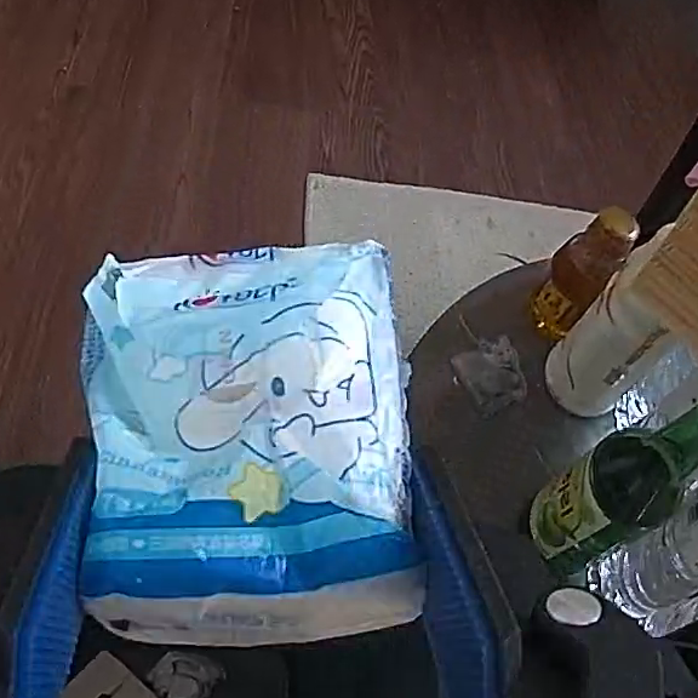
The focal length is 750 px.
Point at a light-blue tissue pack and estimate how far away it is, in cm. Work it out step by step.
Position in the image: (241, 384)
Endpoints: (98, 453), (406, 438)
Size in pixels = sqrt((406 - 98)^2 + (453 - 438)^2) = 308 px
Actual size ≈ 4.7 cm
Depth = focal length * actual size / size in pixels = 750 * 4.7 / 308 = 11.4 cm
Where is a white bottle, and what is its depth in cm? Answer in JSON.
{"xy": [611, 350], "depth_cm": 45.2}
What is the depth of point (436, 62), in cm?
96.4
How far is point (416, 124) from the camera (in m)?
0.882
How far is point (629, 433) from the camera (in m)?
0.382
